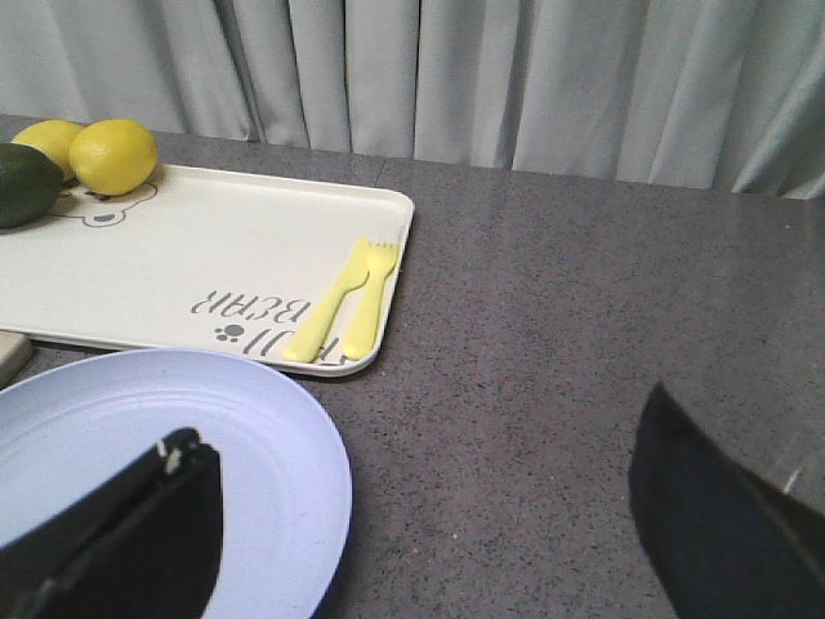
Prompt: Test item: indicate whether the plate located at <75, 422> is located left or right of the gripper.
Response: left

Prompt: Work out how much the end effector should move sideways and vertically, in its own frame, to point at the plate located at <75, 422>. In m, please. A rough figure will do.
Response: left 0.20m / down 0.13m

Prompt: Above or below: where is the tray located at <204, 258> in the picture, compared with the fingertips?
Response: above

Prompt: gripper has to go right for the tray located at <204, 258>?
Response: no

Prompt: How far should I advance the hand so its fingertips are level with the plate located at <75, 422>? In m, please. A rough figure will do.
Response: 0.22m

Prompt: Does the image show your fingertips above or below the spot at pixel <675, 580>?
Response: above

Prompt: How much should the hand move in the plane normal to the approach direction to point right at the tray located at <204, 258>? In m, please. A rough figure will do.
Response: left 0.18m / down 0.09m

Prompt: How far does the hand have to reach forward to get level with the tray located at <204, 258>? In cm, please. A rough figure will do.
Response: 41cm

